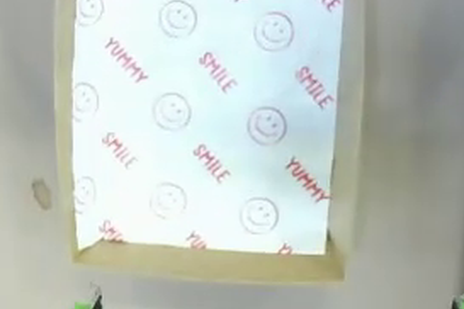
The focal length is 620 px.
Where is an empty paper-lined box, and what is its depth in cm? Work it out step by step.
Pixel: (209, 111)
Edge pixels: (56, 112), (362, 112)
Span in the image = 362 - 56 = 306 px
Actual span ≈ 14.1 cm
Depth = focal length × actual span / span in the image = 620 × 14.1 / 306 = 28.6 cm
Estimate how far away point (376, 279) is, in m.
0.300
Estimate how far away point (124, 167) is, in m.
0.294
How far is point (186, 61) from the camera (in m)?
0.283
